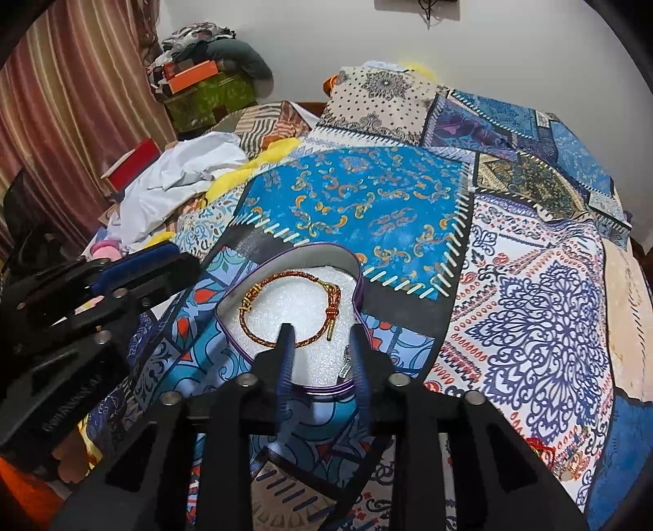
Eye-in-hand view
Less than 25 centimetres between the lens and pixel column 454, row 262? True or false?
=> true
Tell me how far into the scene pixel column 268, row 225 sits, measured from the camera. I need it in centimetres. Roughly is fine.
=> 22
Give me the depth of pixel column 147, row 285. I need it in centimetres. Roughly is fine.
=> 10
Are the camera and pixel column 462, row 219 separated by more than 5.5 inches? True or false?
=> true
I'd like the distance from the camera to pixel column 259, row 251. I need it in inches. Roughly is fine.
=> 8
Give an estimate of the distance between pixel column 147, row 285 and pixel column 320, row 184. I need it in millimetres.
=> 192
